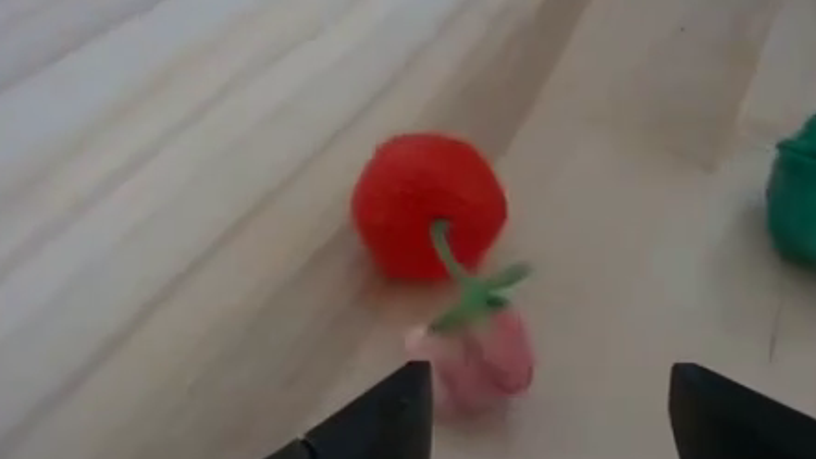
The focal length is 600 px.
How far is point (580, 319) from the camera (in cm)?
16.3
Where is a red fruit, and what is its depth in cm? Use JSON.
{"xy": [426, 182], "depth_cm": 14.5}
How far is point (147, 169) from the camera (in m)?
0.173
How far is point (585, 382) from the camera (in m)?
0.153
